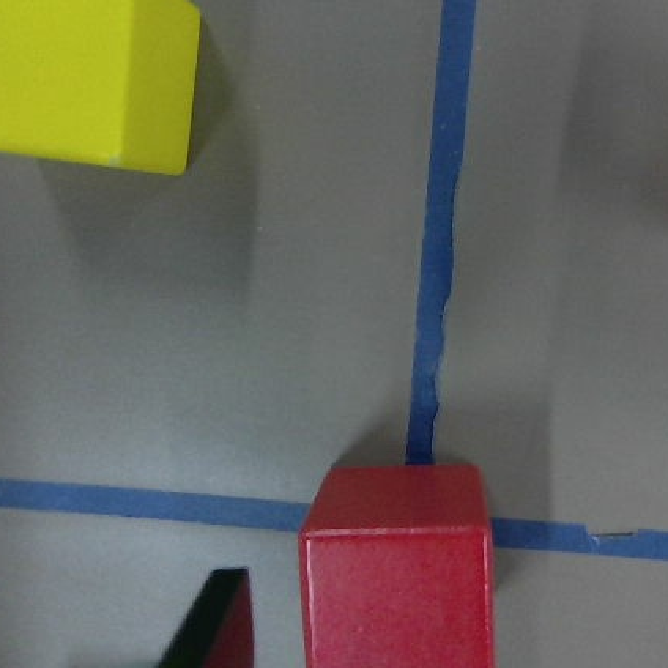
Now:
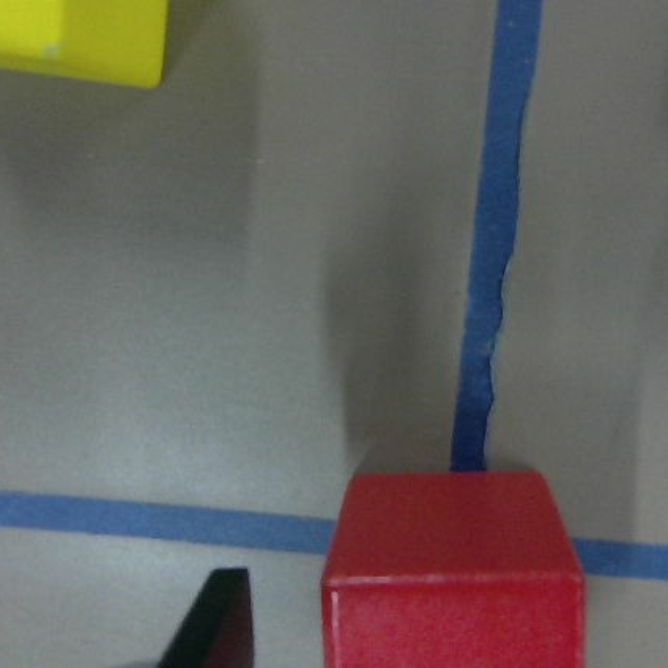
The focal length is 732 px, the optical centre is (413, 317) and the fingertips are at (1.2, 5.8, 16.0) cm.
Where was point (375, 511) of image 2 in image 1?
[344, 491]
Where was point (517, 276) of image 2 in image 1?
[453, 313]
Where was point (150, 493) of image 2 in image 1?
[173, 484]
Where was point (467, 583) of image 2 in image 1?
[405, 535]
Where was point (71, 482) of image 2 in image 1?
[112, 475]
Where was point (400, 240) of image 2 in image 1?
[365, 286]
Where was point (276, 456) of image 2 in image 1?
[271, 453]
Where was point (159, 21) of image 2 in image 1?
[186, 127]
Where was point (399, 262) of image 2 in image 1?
[364, 303]
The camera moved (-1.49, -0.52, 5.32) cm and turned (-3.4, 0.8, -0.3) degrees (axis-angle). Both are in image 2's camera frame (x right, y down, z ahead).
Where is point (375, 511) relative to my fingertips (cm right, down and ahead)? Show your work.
Same point in image 1: (344, 491)
Lens distortion: small
Without the rotation = (344, 491) rotated by (3.4, -0.8, 0.3) degrees = (334, 446)
Parallax in y = 446 - 511 = -65 px
Pixels from centre = 446 - 317 = 129 px
Depth = (focal length · move down - pixels from centre · move ahead) / parallax = (732 · (-0.52) - 129 · 5.32) / (-65) = (-380.64 - 686.28) / (-65) = -1066.92 / (-65) = 16.4 cm
Right of the camera = (x - centre x) · depth / focal length = (375 - 413) · 16.4 / 732 = -0.9 cm
Down from the camera = (y - centre y) · depth / focal length = (511 - 317) · 16.4 / 732 = 4.3 cm
Offset = (right, down, depth) - fingertips = (-0.9, 4.3, 16.4) - (1.2, 5.8, 16.0) = (-2.1, -1.5, 0.4) cm
Would the fingertips close on that exact spot? maybe
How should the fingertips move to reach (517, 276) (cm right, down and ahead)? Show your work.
Same point in image 1: (453, 313)
Lens distortion: small
Without the rotation = (453, 313) rotated by (3.4, -0.8, 0.3) degrees = (443, 270)
Parallax in x = 443 - 517 = -74 px
Pixels from centre = 443 - 413 = 30 px
Depth = (focal length · move right - pixels from centre · move ahead) / parallax = (732 · (-1.49) - 30 · 5.32) / (-74) = (-1090.68 - 159.6) / (-74) = -1250.28 / (-74) = 16.9 cm
Right of the camera = (x - centre x) · depth / focal length = (517 - 413) · 16.9 / 732 = 2.4 cm
Down from the camera = (y - centre y) · depth / focal length = (276 - 317) · 16.9 / 732 = -0.9 cm
Offset = (right, down, depth) - fingertips = (2.4, -0.9, 16.9) - (1.2, 5.8, 16.0) = (1.2, -6.7, 0.9) cm
Would the fingertips close on that exact spot? no
